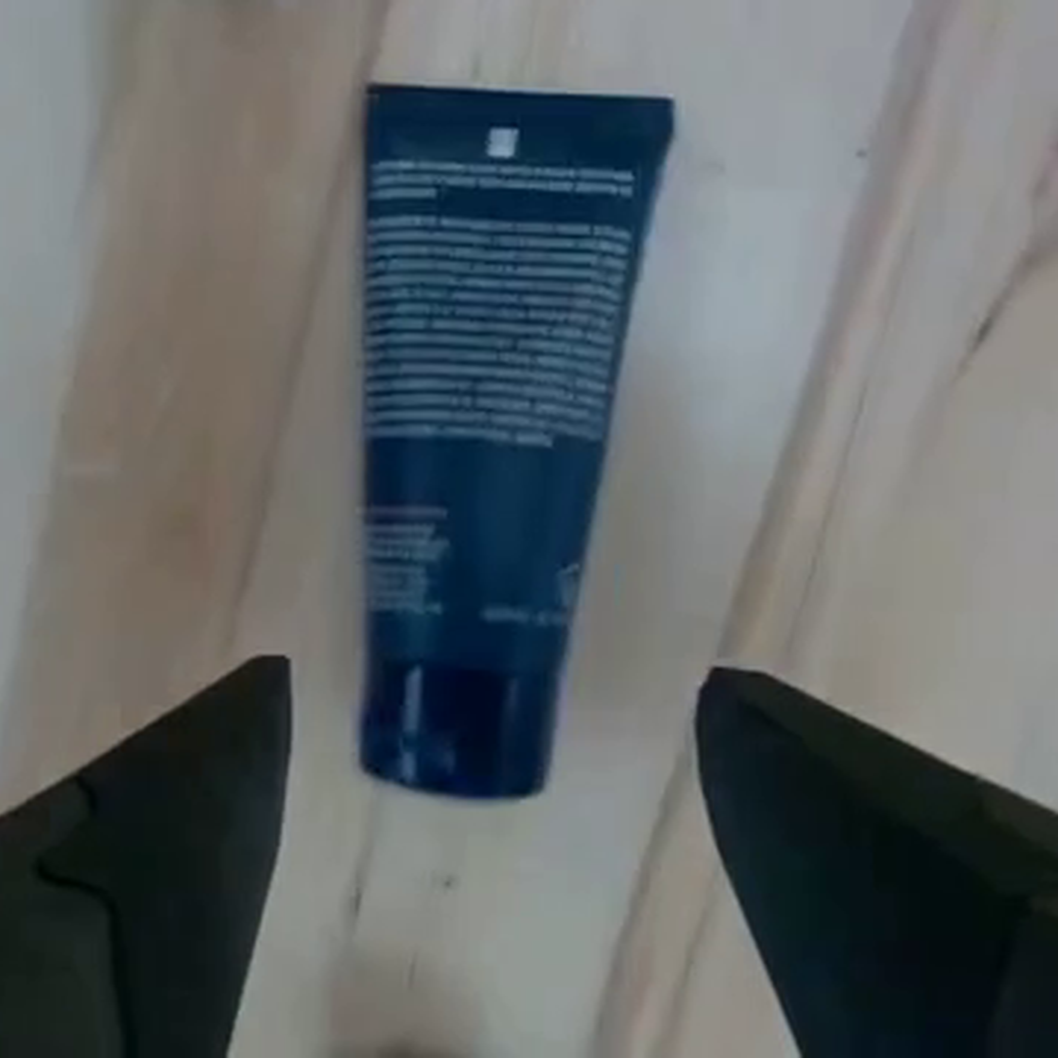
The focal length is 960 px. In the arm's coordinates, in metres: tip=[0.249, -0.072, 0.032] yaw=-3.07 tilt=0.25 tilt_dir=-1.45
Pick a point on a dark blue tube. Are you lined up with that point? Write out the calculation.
Dark blue tube: pixel (474, 436)
Spot straight below the gripper: (485, 656)
Error right in the image ~ -0.002 m
Error up in the image ~ 0.029 m
Image right, in the arm's axes = (cos(yaw), sin(yaw)) = (cos(-3.07), sin(-3.07)) = (-0.997, -0.072)
Image up, in the arm's axes = (-sin(yaw), cos(yaw)) = (0.072, -0.997)
Move = error right * image right + error up * image up = -0.002 * (-0.997, -0.072) + 0.029 * (0.072, -0.997) = (0.004, -0.029) m
Target = tip + move = (0.249, -0.072) + (0.004, -0.029) = (0.253, -0.101) m
Length of the move = sqrt(0.004**2 + (-0.029)**2) = 0.029 m
Lined up (within 0.02 m)? 0.029 >= 0.02, so no
